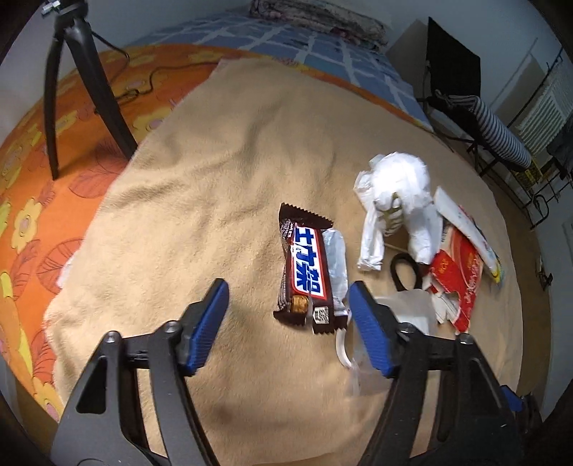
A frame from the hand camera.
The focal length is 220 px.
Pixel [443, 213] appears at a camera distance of 19.7 cm.
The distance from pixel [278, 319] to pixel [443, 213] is 20.2 cm.
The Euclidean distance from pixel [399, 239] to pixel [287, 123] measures 16.6 cm.
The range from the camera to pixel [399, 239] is 18.7 cm.
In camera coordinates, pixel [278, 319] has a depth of 13.4 cm.
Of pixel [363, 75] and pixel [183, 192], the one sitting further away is pixel [363, 75].
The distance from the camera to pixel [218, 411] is 9.7 cm.
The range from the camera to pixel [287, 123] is 22.3 cm.
